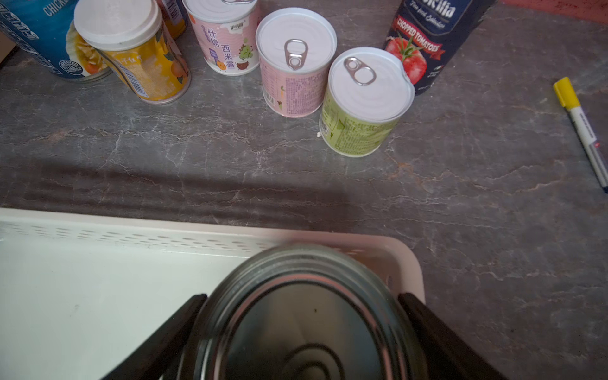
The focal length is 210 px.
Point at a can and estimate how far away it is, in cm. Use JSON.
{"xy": [296, 38], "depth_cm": 19.8}
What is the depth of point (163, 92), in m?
0.224
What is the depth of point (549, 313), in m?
0.191
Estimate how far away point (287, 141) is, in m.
0.233
